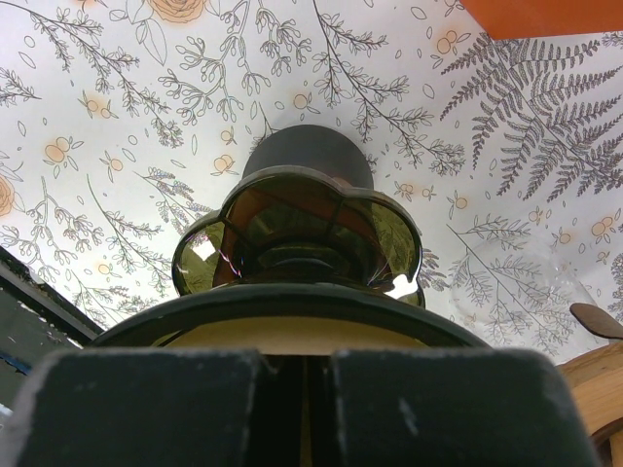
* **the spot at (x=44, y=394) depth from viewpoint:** 0.031 metres
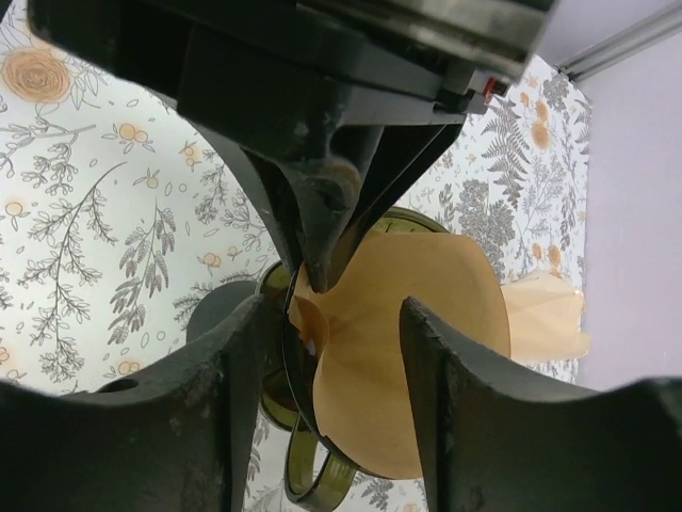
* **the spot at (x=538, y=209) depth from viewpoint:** 0.576 metres
